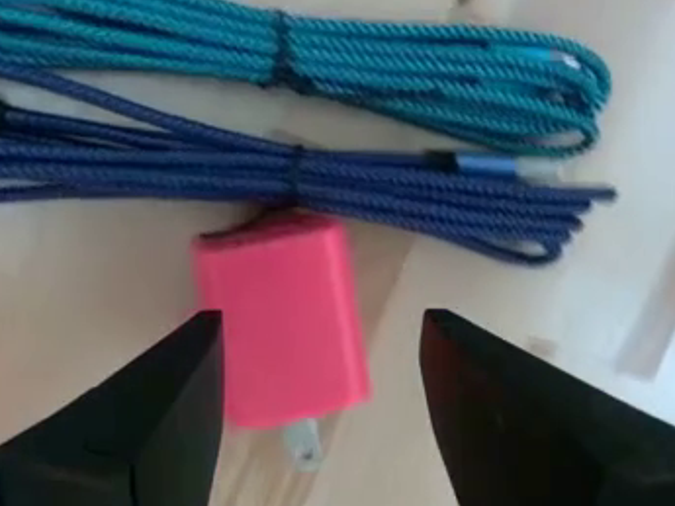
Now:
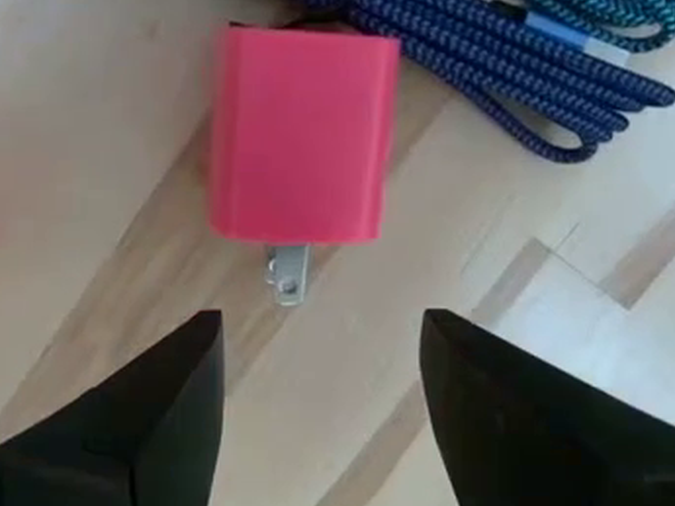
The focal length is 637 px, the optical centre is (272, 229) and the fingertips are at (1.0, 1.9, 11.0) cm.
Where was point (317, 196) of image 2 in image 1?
[307, 375]
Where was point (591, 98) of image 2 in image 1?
[538, 215]
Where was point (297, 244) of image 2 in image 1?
[300, 419]
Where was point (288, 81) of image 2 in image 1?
[254, 282]
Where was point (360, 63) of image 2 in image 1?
[312, 255]
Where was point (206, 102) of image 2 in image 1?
[196, 301]
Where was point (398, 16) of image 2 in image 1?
[340, 195]
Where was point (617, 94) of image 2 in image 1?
[559, 207]
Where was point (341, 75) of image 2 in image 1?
[297, 270]
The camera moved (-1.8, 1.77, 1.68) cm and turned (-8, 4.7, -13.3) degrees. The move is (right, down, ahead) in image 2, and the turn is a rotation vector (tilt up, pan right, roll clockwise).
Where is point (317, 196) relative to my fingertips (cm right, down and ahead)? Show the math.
In image 1: (307, 375)
Lens distortion: small
With the camera's turn undone = (307, 375) rotated by (8, -4.7, 13.3) degrees = (231, 283)
Shift in y = 283 - 196 = 87 px
Pixels from centre = 283 - 229 = 54 px
Depth = (focal length × move down - pixels from centre × move ahead) / shift = (637 × 1.77 - 54 × 1.68) / 87 = (1127.49 - 90.72) / 87 = 1036.77 / 87 = 11.9 cm
Right of the camera = (x - centre x) × depth / focal length = (317 - 272) × 11.9 / 637 = 0.8 cm
Down from the camera = (y - centre y) × depth / focal length = (196 - 229) × 11.9 / 637 = -0.6 cm
Offset = (right, down, depth) - fingertips = (0.8, -0.6, 11.9) - (1.0, 1.9, 11.0) = (-0.2, -2.5, 0.9) cm
Is that point where the fingertips would close? no
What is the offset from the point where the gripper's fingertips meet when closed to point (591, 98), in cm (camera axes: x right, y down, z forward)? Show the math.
In image 1: (538, 215)
Lens distortion: small
With the camera's turn undone = (538, 215) rotated by (8, -4.7, 13.3) degrees = (487, 182)
Shift in x = 487 - 591 = -104 px
Pixels from centre = 487 - 272 = 215 px
Depth = (focal length × move right - pixels from centre × move ahead) / shift = (637 × (-1.8) - 215 × 1.68) / (-104) = (-1146.6 - 361.2) / (-104) = -1507.8 / (-104) = 14.5 cm
Right of the camera = (x - centre x) × depth / focal length = (591 - 272) × 14.5 / 637 = 7.3 cm
Down from the camera = (y - centre y) × depth / focal length = (98 - 229) × 14.5 / 637 = -3.0 cm
Offset = (right, down, depth) - fingertips = (7.3, -3.0, 14.5) - (1.0, 1.9, 11.0) = (6.3, -4.9, 3.5) cm
Is that point where the fingertips would close? no
